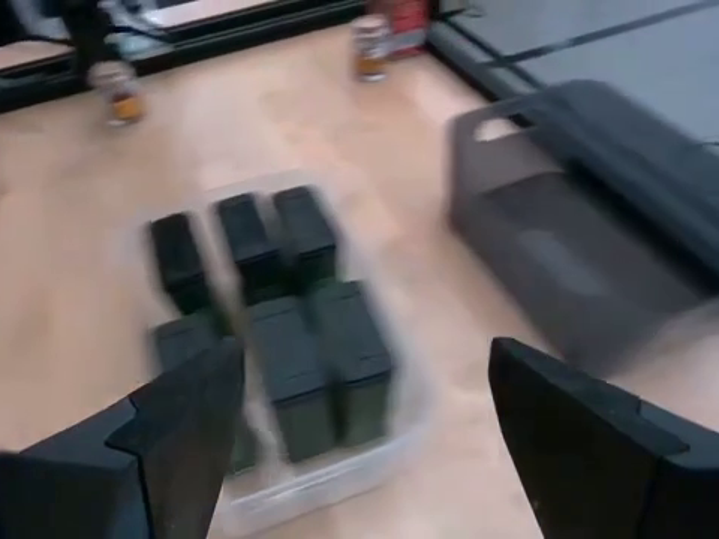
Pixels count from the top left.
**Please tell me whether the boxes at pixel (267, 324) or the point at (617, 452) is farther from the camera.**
the boxes at pixel (267, 324)

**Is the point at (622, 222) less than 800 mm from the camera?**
yes

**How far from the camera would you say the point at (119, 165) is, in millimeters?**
about 459 mm

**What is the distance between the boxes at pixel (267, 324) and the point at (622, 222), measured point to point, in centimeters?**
about 30.6 cm

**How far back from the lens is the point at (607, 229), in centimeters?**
about 39.5 cm

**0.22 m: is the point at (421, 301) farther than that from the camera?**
yes

